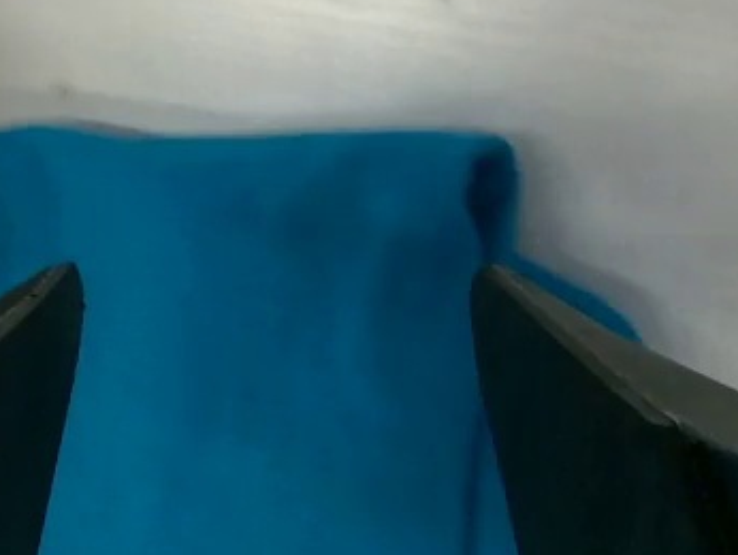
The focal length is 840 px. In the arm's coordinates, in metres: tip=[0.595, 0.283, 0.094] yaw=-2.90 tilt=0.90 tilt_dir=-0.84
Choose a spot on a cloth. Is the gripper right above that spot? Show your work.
Cloth: at (278, 511)
Going straight down, the gripper lands at: (386, 243)
Error right in the image ≈ -0.026 m
Error up in the image ≈ -0.070 m
Image right, in the arm's axes = (cos(yaw), sin(yaw)) = (cos(-2.90), sin(-2.90)) = (-0.971, -0.239)
Image up, in the arm's axes = (-sin(yaw), cos(yaw)) = (0.239, -0.971)
Move = error right * image right + error up * image up = -0.026 * (-0.971, -0.239) + (-0.070) * (0.239, -0.971) = (0.009, 0.074) m
Target = tip + move = (0.595, 0.283) + (0.009, 0.074) = (0.604, 0.357) m
Distance to move = sqrt(0.009^2 + 0.074^2) = 0.075 m
Lined up (within 0.02 m)? 0.075 >= 0.02, so no
